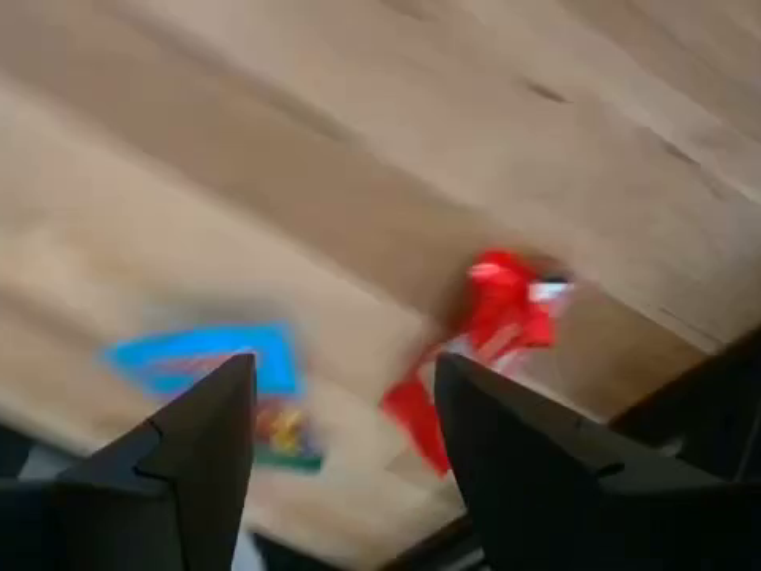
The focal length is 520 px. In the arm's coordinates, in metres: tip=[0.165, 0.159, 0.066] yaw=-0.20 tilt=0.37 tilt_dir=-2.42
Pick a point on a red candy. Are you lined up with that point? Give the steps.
Red candy: pixel (495, 343)
Spot straight below the gripper: (394, 190)
Error right in the image ≈ 0.045 m
Error up in the image ≈ -0.056 m
Image right, in the arm's axes = (cos(yaw), sin(yaw)) = (cos(-0.20), sin(-0.20)) = (0.980, -0.199)
Image up, in the arm's axes = (-sin(yaw), cos(yaw)) = (0.199, 0.980)
Move = error right · image right + error up · image up = 0.045 · (0.980, -0.199) + (-0.056) · (0.199, 0.980) = (0.033, -0.064) m
Target = tip + move = (0.165, 0.159) + (0.033, -0.064) = (0.198, 0.095) m
Distance to move = √(0.033² + (-0.064)²) = 0.072 m
Lined up (within 0.02 m)? 0.072 ≥ 0.02, so no
